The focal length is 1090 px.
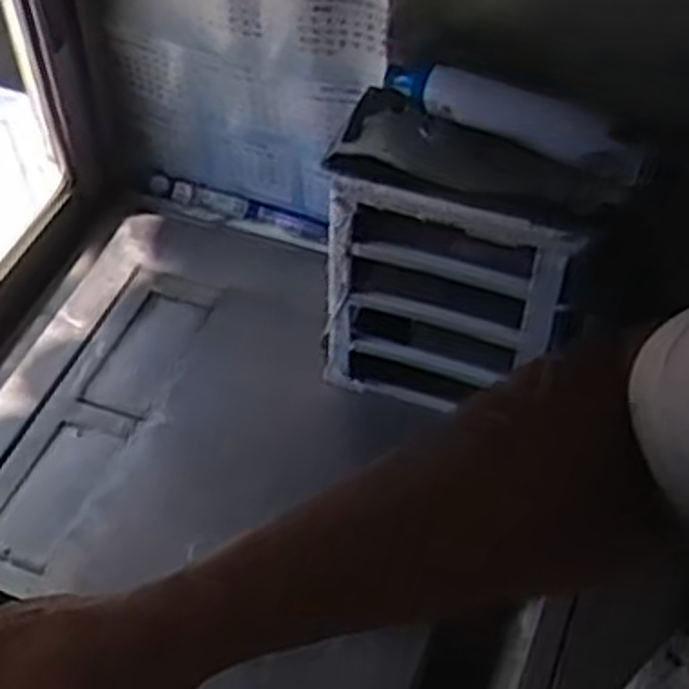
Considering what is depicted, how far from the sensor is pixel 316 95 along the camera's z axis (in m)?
1.04

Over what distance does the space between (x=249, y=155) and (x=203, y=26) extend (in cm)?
15.5

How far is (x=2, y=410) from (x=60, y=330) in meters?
0.10

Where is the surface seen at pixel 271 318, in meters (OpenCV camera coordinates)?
(-0.076, -0.027, 1.132)

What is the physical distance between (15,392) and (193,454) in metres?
0.19

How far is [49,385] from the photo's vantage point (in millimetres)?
1044

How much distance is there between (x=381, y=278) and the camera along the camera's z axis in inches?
36.58

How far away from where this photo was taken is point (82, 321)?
3.582 feet

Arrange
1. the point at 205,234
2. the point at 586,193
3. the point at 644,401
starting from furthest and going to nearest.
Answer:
the point at 205,234 > the point at 586,193 > the point at 644,401

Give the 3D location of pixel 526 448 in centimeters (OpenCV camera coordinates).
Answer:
(7.3, 4.2, 44.1)

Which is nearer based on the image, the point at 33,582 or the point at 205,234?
the point at 33,582

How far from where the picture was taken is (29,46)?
42.23 inches

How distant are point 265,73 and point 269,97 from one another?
0.03m

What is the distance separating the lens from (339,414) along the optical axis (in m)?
1.03

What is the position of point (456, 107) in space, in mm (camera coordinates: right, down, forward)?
(90, -191, 877)

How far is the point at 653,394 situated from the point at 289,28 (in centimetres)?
66.5

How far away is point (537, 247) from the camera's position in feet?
2.75

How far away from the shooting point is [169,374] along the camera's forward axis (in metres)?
1.05

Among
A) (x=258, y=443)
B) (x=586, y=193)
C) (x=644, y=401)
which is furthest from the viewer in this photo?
(x=258, y=443)

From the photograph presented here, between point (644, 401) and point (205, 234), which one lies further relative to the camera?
point (205, 234)

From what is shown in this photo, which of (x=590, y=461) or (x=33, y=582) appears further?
(x=33, y=582)

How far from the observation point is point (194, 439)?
1009 mm

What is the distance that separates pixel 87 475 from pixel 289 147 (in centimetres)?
38.3
